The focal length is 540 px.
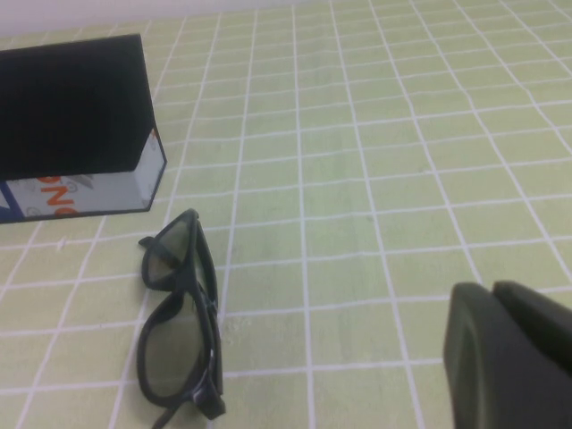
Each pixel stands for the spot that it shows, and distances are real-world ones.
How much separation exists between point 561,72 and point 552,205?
0.678ft

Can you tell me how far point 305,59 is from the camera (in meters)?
0.62

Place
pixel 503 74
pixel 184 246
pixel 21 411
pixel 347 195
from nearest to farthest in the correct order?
pixel 21 411
pixel 184 246
pixel 347 195
pixel 503 74

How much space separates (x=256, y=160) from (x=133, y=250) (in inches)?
5.36

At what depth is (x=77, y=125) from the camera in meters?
0.42

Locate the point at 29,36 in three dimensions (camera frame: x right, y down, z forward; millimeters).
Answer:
(-376, -280, 806)

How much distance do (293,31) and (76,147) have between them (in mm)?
371

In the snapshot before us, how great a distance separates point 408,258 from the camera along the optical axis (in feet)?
1.14

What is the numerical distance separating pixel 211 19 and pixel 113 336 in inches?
22.33

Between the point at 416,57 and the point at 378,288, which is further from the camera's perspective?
the point at 416,57

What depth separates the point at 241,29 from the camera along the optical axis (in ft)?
2.36

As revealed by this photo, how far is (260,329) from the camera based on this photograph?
1.043ft

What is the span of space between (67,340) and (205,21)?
0.56m

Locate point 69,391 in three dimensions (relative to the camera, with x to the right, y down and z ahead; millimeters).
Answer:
(-118, 91, 300)

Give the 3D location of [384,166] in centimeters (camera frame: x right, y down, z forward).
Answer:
(8.0, -4.7, 43.2)

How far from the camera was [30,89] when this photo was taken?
0.42 metres

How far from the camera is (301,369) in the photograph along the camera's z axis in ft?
0.96

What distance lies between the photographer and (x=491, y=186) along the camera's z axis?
0.39 m

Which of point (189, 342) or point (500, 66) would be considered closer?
point (189, 342)

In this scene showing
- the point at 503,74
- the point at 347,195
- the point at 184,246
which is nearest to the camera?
the point at 184,246

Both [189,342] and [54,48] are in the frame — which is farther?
[54,48]

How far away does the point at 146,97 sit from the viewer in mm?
436

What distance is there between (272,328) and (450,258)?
121 millimetres
